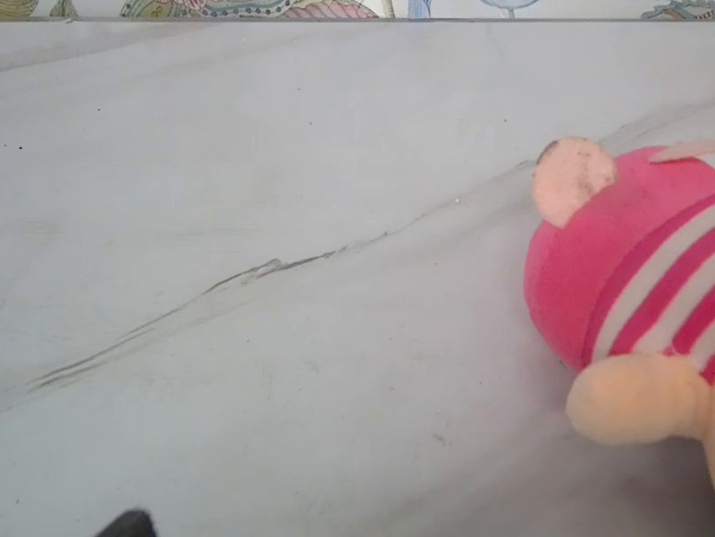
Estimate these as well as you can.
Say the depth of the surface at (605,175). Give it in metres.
0.188 metres
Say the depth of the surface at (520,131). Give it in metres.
0.316 metres
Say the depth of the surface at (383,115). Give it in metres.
0.334 metres
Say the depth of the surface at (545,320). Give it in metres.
0.196 metres
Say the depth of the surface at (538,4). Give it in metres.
0.437 metres
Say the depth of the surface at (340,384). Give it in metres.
0.228 metres
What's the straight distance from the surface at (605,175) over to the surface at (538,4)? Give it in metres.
0.305 metres
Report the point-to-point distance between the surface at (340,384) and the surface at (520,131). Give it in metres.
0.170 metres
